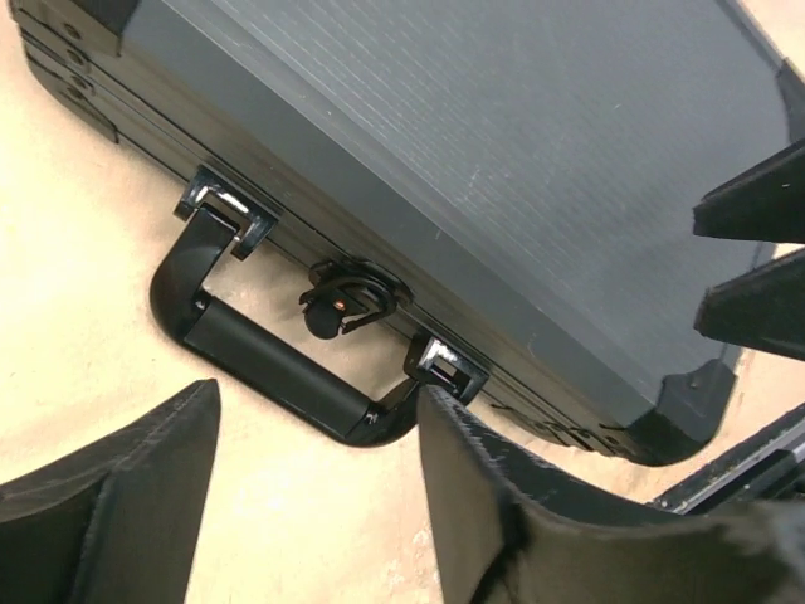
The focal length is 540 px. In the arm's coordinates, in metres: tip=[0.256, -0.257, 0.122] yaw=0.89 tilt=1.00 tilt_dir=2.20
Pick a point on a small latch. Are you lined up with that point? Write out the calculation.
Small latch: pixel (352, 300)
Where the gripper would land if lowered straight down: (241, 383)
Gap right in the picture ≈ 0.038 m
Gap up in the picture ≈ 0.034 m
Picture right, in the arm's axes = (cos(yaw), sin(yaw)) = (cos(0.89), sin(0.89)) = (0.629, 0.777)
Picture up, in the arm's axes = (-sin(yaw), cos(yaw)) = (-0.777, 0.629)
Move = gap right * picture right + gap up * picture up = 0.038 * (0.629, 0.777) + 0.034 * (-0.777, 0.629) = (-0.003, 0.051) m
New position = tip + move = (0.256, -0.257) + (-0.003, 0.051) = (0.253, -0.206) m
Distance to move = sqrt((-0.003)^2 + 0.051^2) = 0.051 m
Lined up (within 0.02 m)? 0.051 >= 0.02, so no
